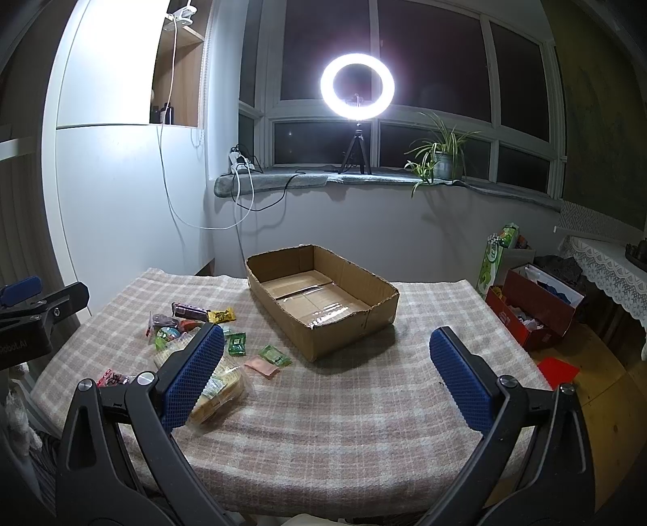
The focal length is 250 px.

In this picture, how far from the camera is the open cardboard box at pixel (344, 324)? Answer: About 1.0 ft from the camera.
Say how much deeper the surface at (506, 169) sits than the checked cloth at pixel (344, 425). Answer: The surface at (506, 169) sits 3.9 ft further back.
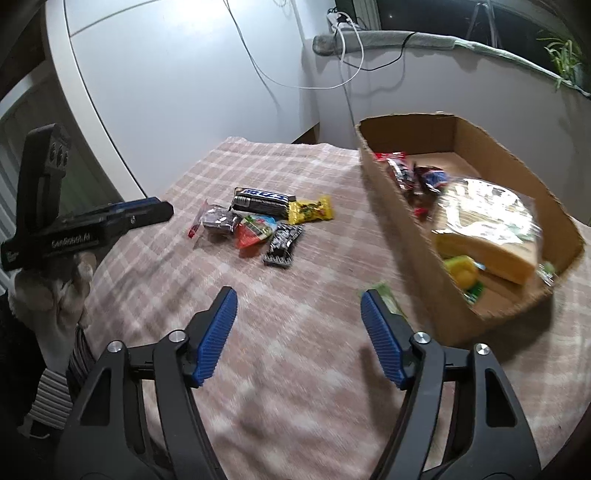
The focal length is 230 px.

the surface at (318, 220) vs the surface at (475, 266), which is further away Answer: That would be the surface at (318, 220).
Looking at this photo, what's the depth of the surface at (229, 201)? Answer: Approximately 1.0 ft.
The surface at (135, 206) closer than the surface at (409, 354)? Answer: no
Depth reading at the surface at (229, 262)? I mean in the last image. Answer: That's 0.7 ft.
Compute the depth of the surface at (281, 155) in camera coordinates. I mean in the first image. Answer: Approximately 5.1 ft.
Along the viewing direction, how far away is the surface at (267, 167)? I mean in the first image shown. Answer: 5.0 ft.
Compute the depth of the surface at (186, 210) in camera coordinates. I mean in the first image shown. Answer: The depth is 2.4 ft.
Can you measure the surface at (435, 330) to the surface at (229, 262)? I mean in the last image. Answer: Around 0.7 ft, point to point.
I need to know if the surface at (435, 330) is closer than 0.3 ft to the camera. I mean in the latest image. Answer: no
